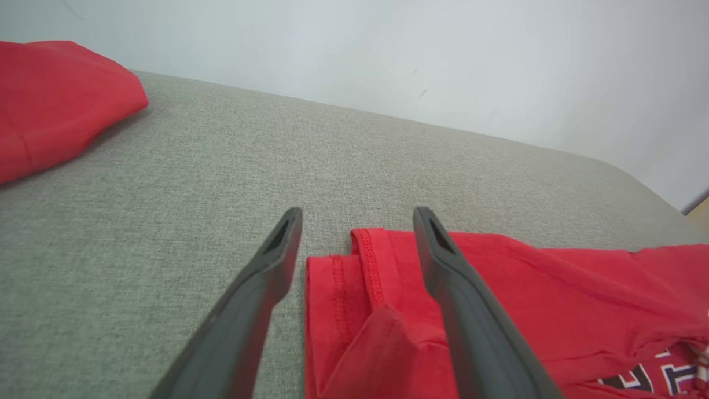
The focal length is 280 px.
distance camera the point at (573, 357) about 16.5cm
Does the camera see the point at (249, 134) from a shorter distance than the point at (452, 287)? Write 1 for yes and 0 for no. 0
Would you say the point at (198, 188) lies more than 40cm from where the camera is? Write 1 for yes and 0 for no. 0
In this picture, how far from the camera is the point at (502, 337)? about 6.0cm
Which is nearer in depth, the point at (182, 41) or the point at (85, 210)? the point at (85, 210)
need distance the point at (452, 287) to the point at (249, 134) about 21.5cm
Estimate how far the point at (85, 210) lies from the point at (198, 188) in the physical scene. about 5.6cm
